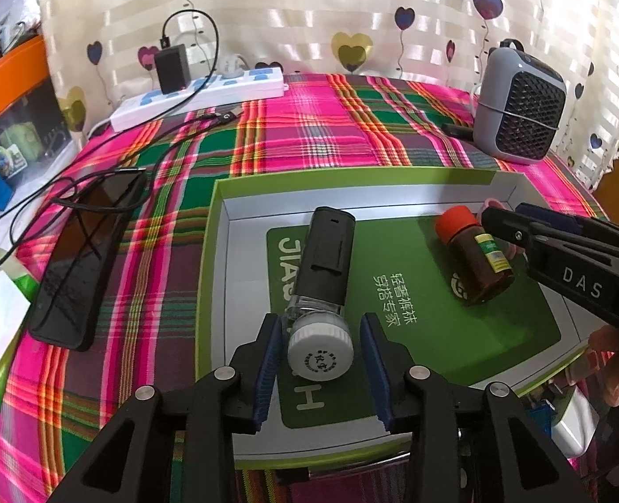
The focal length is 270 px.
1. Report the point-to-point distance between the white-capped bottle at pixel column 323, row 295 and the spot at column 320, row 237. Answer in centimeters. Format: JSON
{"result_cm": 3.4}
2. Report the point-to-point distance between the spot at column 482, row 315 and the spot at column 233, row 65. Answer in centimeters. Format: JSON
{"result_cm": 39.8}
3. Tell me the distance from the viewpoint to the spot at column 212, row 60. Answer in centimeters. Format: JSON
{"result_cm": 34.2}
4. Camera distance of the white-capped bottle at pixel column 323, row 295 in centimeters? Format: JSON
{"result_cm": 12.1}
5. What depth would a depth sensor at the camera report for the spot at column 539, row 148 in centimeters? Format: JSON
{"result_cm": 21.3}
6. What distance is the spot at column 233, row 65 from the camera at in centimeters? Format: JSON
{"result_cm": 30.2}
